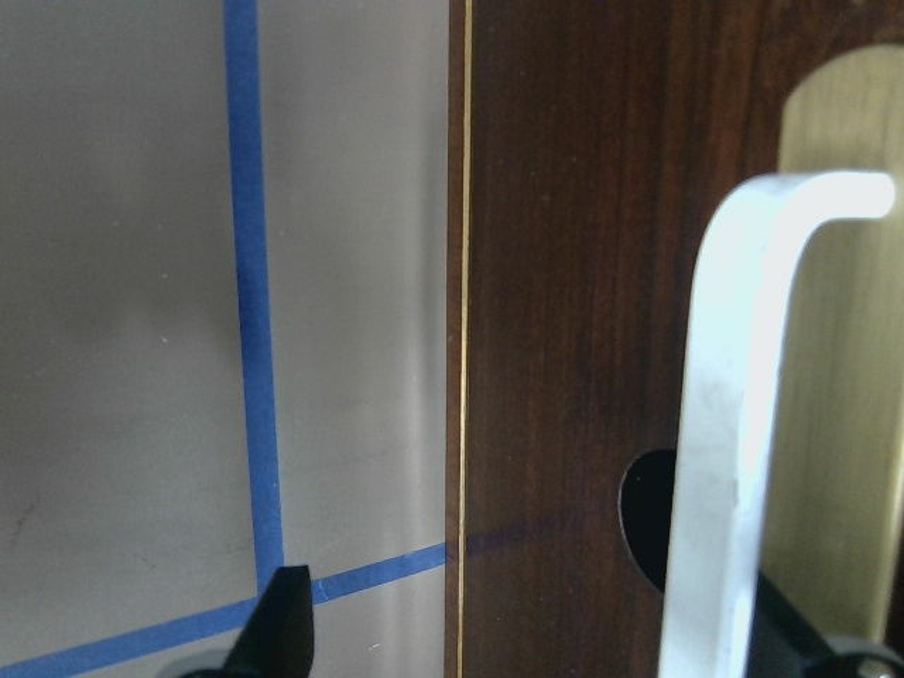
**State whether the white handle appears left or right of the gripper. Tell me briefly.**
Right, judging by the image.

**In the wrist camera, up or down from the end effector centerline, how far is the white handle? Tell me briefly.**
Looks like 3.2 inches up.

